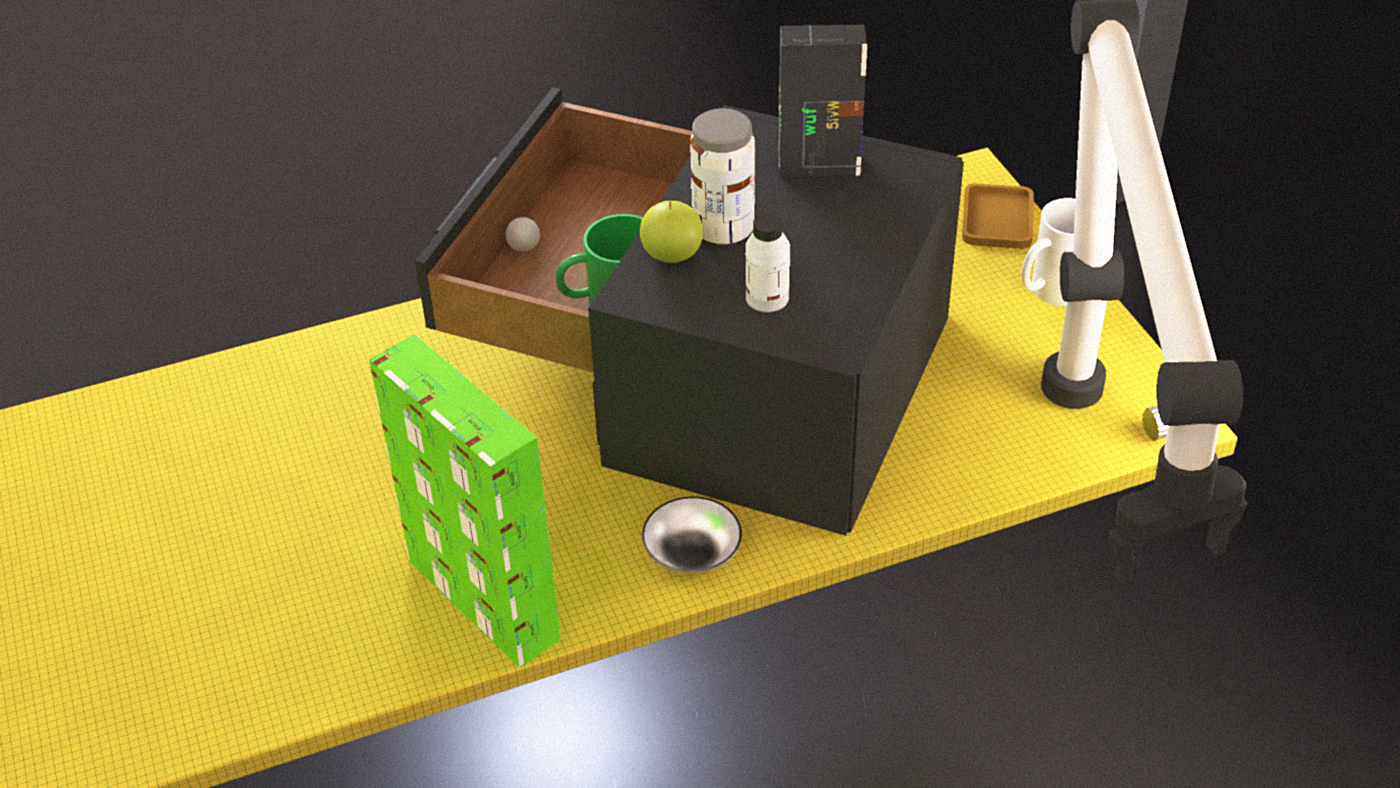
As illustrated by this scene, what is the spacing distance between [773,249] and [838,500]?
0.291 meters

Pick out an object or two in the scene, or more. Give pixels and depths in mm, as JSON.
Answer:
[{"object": "box", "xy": [821, 99], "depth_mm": 1959}, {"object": "jar", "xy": [723, 175], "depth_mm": 1877}]

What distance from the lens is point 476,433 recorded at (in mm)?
1664

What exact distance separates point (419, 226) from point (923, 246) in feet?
5.827

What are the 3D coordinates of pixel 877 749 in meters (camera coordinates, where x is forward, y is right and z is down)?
(2.640, 0.259, 0.518)

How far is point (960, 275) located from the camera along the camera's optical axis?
2.270m

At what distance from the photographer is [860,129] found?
1.987m

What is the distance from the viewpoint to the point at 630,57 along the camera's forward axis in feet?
12.903

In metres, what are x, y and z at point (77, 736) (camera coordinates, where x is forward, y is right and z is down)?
(1.795, -0.616, 0.339)

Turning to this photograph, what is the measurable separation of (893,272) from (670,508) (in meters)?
0.350

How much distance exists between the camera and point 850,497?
6.327ft

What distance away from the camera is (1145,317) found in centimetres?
330.0

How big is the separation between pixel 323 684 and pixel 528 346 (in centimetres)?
42.4

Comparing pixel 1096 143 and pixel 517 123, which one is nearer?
pixel 1096 143

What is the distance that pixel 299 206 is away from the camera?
3.581 m

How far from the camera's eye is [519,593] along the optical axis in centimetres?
177.3

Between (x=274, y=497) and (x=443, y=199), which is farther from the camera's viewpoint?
(x=443, y=199)

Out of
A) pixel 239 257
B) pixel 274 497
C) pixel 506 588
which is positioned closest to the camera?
pixel 506 588
